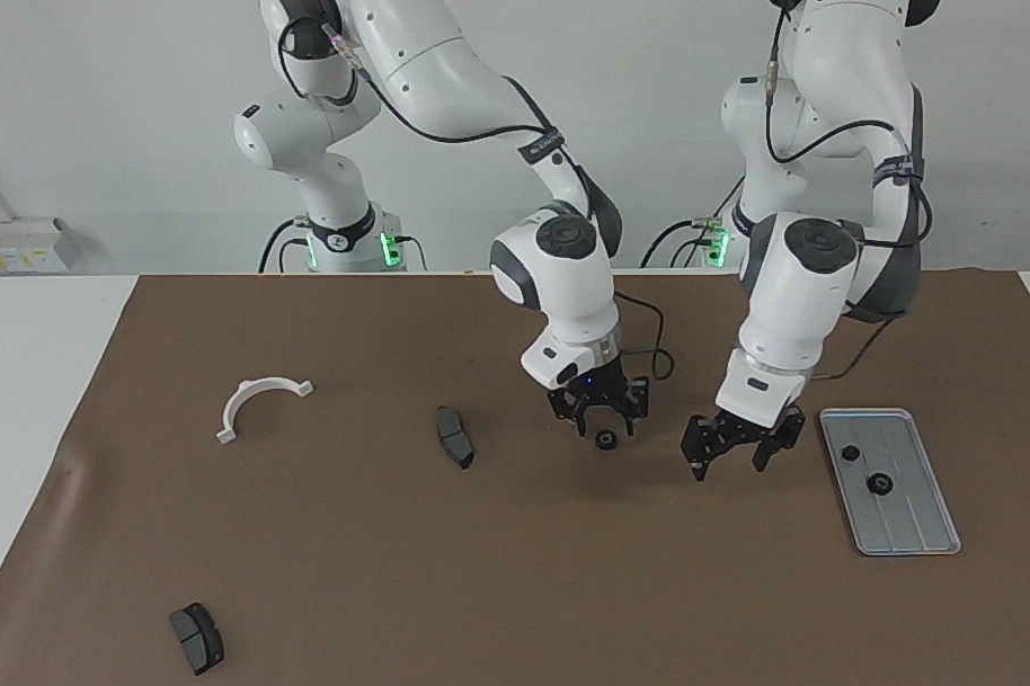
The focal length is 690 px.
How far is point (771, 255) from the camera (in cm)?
66.7
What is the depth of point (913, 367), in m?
1.128
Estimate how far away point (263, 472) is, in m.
0.994
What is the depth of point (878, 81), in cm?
71.8
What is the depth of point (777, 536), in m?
0.950
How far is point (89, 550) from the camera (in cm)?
91.9
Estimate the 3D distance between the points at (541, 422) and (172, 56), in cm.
124.3
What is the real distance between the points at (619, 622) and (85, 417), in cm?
84.9
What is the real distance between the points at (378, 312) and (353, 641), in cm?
56.1
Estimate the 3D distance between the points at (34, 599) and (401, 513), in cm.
46.5
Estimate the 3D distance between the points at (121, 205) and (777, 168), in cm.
166.4
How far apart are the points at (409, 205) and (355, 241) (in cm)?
62.5
